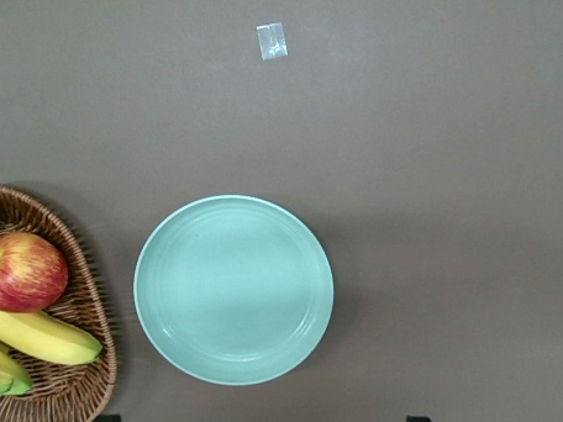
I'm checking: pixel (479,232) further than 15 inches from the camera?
Yep
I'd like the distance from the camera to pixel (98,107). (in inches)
18.5 inches
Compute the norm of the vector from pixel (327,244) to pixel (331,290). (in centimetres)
4.8 centimetres
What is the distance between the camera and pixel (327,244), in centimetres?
48.7 centimetres
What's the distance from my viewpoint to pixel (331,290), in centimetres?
47.0 centimetres
